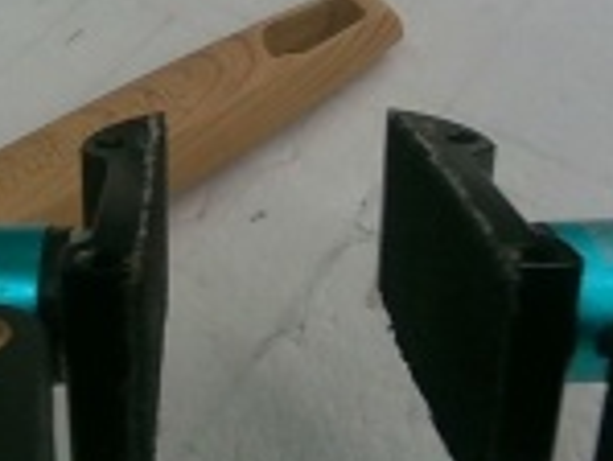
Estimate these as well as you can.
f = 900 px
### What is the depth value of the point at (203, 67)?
156mm

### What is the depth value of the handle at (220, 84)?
155mm

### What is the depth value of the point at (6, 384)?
61mm

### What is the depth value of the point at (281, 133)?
164mm

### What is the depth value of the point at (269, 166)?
160mm

